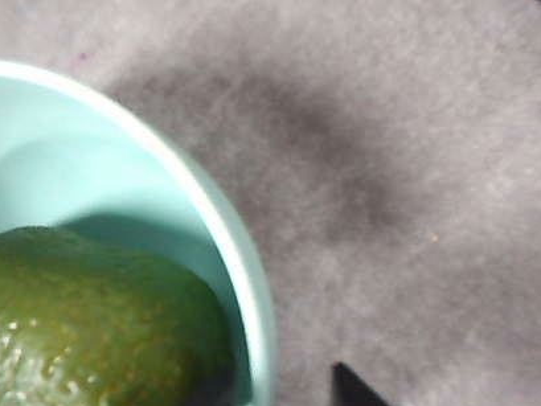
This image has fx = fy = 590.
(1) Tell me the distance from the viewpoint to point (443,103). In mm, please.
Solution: 146
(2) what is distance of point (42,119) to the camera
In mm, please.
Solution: 140
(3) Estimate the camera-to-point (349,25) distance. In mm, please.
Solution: 152
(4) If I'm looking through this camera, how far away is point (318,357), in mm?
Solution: 158
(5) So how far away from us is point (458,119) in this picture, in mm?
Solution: 145
